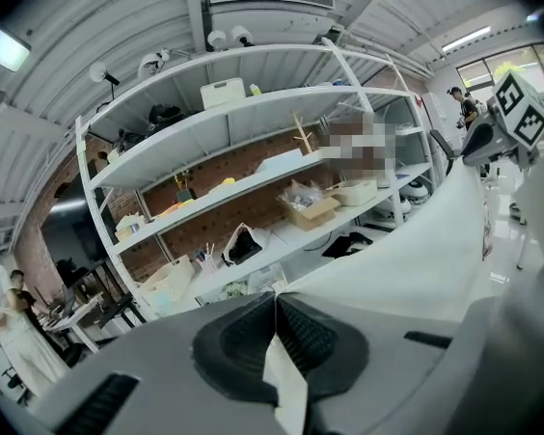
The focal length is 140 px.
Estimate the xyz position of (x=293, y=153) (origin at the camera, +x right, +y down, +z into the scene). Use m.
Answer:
(0.124, -0.367, 0.795)

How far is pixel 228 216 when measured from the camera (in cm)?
131.9

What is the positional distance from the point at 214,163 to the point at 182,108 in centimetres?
54.7

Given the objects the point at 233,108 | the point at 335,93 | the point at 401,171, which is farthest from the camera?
the point at 401,171

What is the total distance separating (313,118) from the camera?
124.0 cm

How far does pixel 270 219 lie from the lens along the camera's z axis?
1.42 metres

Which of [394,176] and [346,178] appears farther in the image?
[346,178]

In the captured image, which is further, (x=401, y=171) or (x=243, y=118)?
(x=401, y=171)

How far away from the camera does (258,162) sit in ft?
4.36

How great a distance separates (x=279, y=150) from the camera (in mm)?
1360

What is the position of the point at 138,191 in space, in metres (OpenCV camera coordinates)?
(-1.196, -0.242, 1.027)

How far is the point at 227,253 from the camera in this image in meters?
0.83

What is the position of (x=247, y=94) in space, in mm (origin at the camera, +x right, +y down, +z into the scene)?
(-225, -1134, 1097)

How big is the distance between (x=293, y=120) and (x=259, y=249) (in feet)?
3.67

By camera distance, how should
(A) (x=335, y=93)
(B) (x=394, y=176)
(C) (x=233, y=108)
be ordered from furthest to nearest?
1. (B) (x=394, y=176)
2. (A) (x=335, y=93)
3. (C) (x=233, y=108)

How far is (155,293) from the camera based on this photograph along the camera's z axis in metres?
0.58

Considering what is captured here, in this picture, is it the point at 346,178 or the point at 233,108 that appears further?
the point at 346,178

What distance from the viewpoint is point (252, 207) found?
136.4 cm

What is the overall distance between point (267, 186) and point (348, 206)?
2.465 feet

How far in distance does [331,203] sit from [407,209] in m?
1.02

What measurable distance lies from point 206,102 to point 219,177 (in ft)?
2.27

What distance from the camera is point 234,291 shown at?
36.99 inches

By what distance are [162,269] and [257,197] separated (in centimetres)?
99.3
